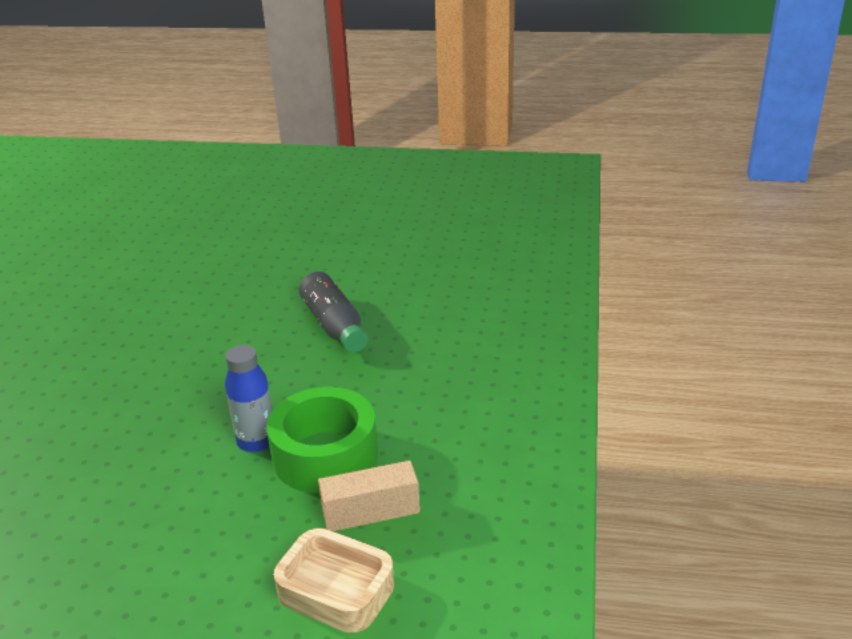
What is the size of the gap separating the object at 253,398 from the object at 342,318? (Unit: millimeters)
139 mm.
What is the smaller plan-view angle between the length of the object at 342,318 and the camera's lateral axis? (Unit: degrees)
64°.
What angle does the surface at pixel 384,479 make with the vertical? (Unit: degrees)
90°.
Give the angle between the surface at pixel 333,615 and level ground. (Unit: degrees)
89°.
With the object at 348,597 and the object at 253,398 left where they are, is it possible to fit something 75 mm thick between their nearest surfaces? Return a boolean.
True
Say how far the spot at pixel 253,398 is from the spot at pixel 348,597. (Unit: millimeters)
234 mm.
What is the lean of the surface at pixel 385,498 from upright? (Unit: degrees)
0°.
